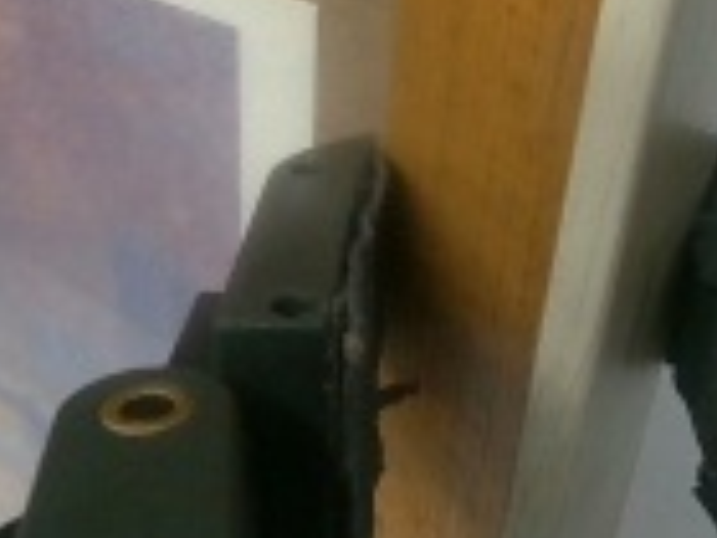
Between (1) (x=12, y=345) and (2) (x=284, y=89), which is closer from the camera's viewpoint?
(2) (x=284, y=89)

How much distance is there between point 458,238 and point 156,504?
36mm

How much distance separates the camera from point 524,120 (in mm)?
80

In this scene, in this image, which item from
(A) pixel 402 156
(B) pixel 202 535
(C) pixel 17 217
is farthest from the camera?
(C) pixel 17 217

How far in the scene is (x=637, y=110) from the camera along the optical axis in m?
0.07

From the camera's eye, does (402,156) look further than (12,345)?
No

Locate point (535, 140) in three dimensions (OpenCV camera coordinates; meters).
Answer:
(0.013, -0.009, 0.080)

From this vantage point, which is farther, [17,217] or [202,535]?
[17,217]

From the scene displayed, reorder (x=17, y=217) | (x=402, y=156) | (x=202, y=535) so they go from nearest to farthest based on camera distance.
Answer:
(x=202, y=535) → (x=402, y=156) → (x=17, y=217)

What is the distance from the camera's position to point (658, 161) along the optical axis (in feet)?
0.26

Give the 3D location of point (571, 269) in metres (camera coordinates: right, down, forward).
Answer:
(0.016, 0.000, 0.082)

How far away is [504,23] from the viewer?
0.257 ft

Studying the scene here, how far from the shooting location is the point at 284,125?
0.10 meters

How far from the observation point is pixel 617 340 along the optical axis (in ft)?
0.29

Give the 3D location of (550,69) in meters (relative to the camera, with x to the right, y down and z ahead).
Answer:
(0.014, -0.014, 0.077)

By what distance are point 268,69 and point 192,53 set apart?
1.2cm

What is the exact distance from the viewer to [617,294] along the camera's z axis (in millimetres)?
84

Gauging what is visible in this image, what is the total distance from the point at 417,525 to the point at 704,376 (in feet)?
0.09

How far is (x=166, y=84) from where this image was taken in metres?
0.11

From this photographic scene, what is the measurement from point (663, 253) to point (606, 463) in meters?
0.02

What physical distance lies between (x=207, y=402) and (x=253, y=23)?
0.04 metres

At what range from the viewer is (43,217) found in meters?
0.15

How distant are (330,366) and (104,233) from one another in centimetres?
7.6
